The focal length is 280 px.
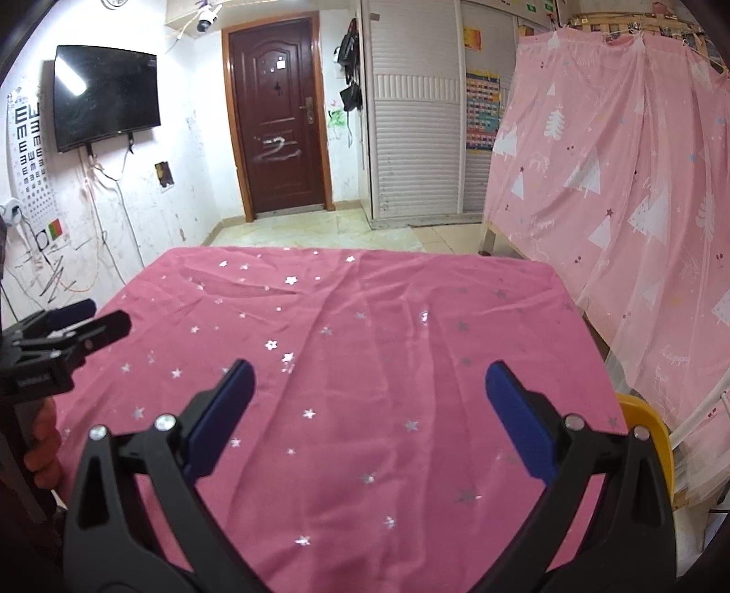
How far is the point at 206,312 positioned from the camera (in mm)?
253

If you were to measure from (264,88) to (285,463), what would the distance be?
9.367 feet

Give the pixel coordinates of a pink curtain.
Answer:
(616, 182)

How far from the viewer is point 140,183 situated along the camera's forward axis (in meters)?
1.214

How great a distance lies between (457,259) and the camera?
1.026 ft

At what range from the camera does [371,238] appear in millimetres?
2134

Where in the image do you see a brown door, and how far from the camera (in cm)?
(278, 118), 219.1 cm

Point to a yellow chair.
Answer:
(655, 432)

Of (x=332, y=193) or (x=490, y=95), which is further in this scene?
(x=332, y=193)

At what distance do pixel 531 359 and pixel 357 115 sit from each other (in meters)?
2.239

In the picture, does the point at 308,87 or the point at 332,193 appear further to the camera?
the point at 332,193

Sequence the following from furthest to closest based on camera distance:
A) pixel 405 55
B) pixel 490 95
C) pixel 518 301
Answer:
pixel 490 95, pixel 405 55, pixel 518 301

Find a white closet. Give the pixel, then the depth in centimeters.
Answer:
(415, 123), 180.7 centimeters

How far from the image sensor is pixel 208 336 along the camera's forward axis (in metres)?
0.223

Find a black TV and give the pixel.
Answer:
(107, 96)

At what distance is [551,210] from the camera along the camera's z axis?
3.700 ft

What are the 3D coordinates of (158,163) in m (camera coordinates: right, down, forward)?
(-1.479, -0.861, 1.391)

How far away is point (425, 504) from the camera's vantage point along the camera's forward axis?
0.112 metres

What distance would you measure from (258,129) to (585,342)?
2836 millimetres

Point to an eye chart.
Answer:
[27, 150]

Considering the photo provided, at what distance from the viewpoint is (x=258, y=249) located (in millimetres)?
359

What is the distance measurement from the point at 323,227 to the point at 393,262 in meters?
2.150

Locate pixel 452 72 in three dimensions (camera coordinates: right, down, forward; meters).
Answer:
(0.614, -1.612, 1.581)
